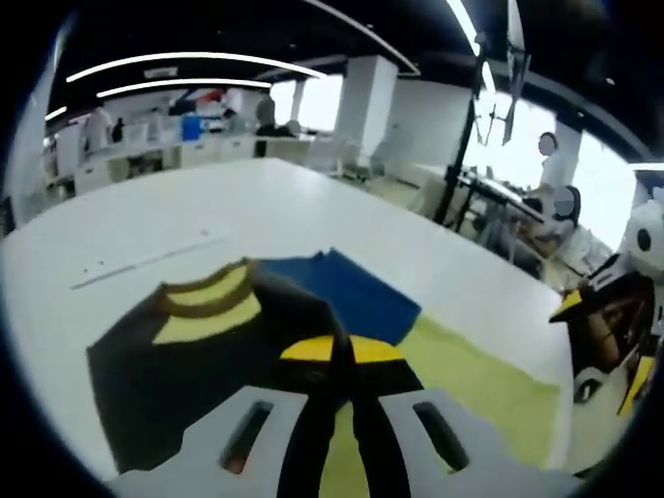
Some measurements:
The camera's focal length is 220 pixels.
What is the Euclidean distance between the garment at x=197, y=358 and the point at x=367, y=128? No need to be exact. Tell me briefly.

Estimated: 4.3 meters.

dist the point at x=257, y=92 to the point at x=251, y=222? No need to be exact. Tell me briefly.

I get 6.6 meters.

Let me know the depth of the point at x=251, y=222. No need to be exact. Tell me briefly.

The camera is 0.4 meters from the point at x=251, y=222.

